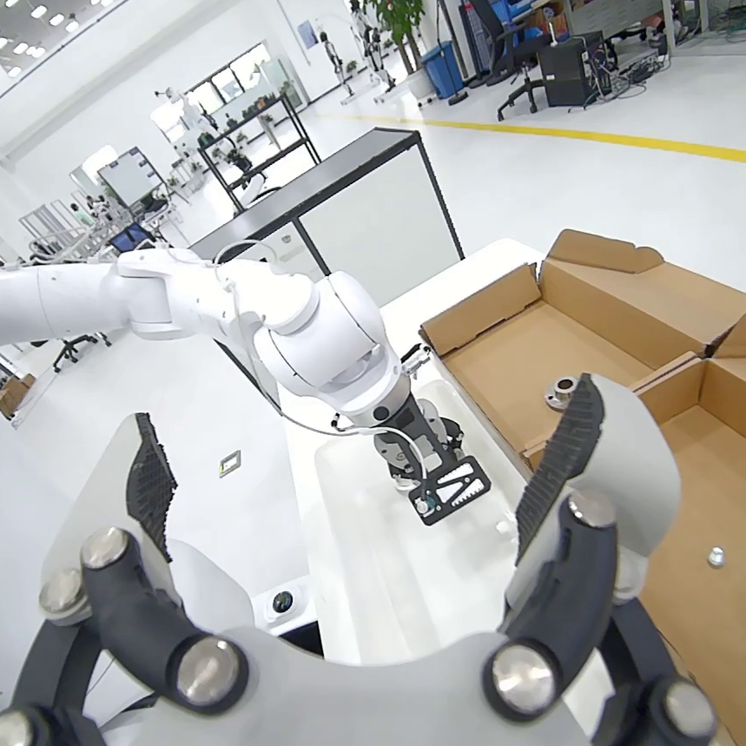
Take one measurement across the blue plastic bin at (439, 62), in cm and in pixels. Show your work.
Actual size ≈ 48.8 cm
Opposite edges: (434, 48), (456, 93)
Size in the image = sqrt((456 - 434)^2 + (93 - 48)^2) = 50 px
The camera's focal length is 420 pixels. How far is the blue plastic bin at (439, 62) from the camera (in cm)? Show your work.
Depth = focal length * actual size / size in the image = 420 * 48.8 / 50 = 409.9 cm
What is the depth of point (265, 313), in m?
0.346
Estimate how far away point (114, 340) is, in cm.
423.6
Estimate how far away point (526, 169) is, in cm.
267.8
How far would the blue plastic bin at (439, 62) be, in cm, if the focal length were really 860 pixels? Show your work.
Depth = focal length * actual size / size in the image = 860 * 48.8 / 50 = 839.4 cm
